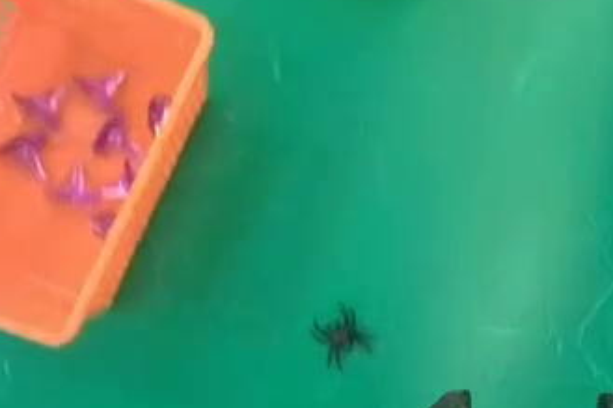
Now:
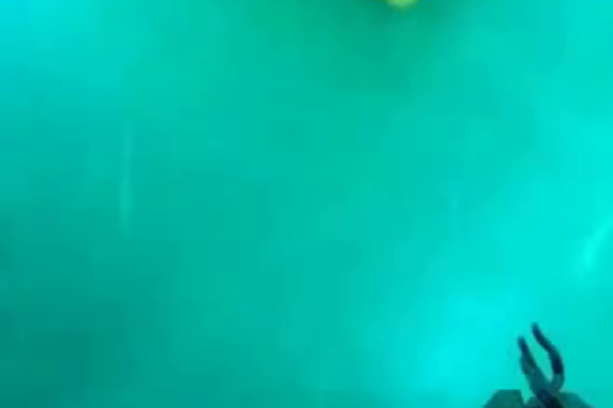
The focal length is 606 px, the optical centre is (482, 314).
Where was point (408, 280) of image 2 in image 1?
[418, 109]
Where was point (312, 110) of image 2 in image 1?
[359, 24]
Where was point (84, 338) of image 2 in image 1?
[270, 147]
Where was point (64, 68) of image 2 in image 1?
[241, 19]
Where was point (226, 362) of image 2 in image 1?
[333, 155]
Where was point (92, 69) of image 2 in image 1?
[253, 18]
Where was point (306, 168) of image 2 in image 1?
[359, 55]
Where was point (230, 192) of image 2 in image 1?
[324, 72]
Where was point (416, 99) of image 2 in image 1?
[413, 10]
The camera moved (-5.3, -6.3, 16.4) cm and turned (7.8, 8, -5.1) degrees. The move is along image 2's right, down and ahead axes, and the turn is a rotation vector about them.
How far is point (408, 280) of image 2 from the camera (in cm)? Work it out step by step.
Match in image 1: (418, 109)
Lens distortion: small
With the camera's turn undone = (418, 109) rotated by (-7.8, -8, 5.1) degrees = (349, 185)
Parallax in y = 185 - 280 = -95 px
Pixels from centre = 185 - 314 = -129 px
Depth = (focal length · move down - pixels from centre · move ahead) / parallax = (606 · (-6.3) - (-129) · 16.4) / (-95) = (-3817.8 - (-2115.6)) / (-95) = -1702.2 / (-95) = 17.9 cm
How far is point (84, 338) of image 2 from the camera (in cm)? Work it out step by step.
Match in image 1: (270, 147)
Lens distortion: small
With the camera's turn undone = (270, 147) rotated by (-7.8, -8, 5.1) degrees = (191, 204)
Parallax in y = 204 - 338 = -134 px
Pixels from centre = 204 - 314 = -110 px
Depth = (focal length · move down - pixels from centre · move ahead) / parallax = (606 · (-6.3) - (-110) · 16.4) / (-134) = (-3817.8 - (-1804)) / (-134) = -2013.8 / (-134) = 15.0 cm
